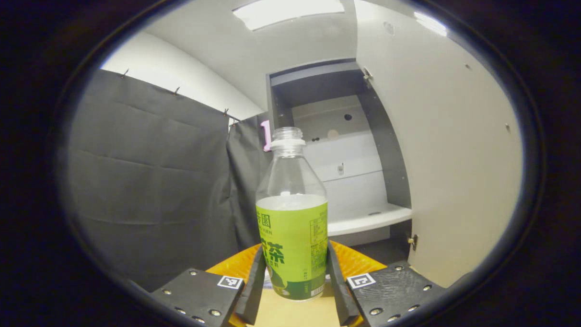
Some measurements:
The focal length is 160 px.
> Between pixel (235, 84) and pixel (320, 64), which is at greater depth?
Pixel (235, 84)
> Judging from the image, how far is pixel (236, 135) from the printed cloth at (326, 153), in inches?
I can't find the printed cloth in this picture.
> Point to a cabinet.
(340, 156)
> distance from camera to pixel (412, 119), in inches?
About 10.5 inches
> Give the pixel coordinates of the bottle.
(292, 228)
